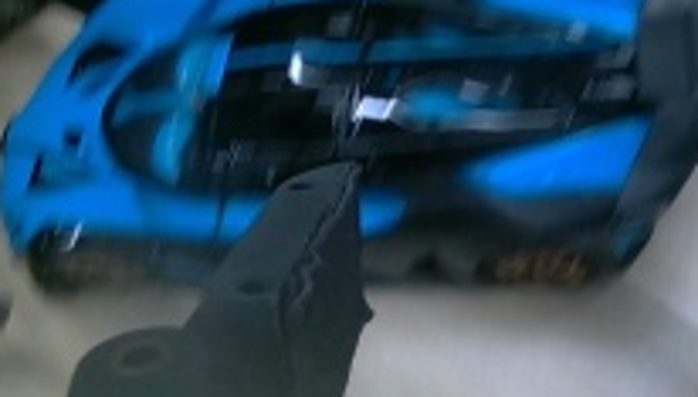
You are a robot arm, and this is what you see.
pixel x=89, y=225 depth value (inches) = 6
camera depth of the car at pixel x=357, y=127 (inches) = 5
